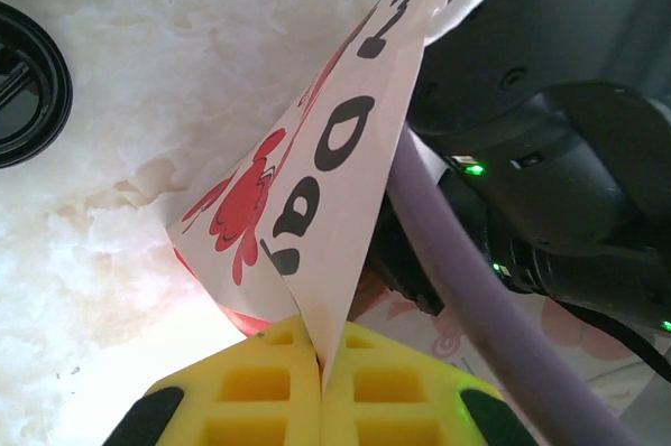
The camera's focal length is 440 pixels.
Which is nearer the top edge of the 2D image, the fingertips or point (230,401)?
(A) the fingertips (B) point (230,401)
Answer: A
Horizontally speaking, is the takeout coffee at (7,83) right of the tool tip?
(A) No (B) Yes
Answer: A
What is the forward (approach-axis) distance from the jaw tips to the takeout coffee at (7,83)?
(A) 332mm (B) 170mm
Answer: B
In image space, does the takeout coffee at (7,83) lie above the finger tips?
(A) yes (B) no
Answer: A
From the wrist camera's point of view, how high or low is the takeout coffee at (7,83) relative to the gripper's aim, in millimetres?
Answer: 14mm up
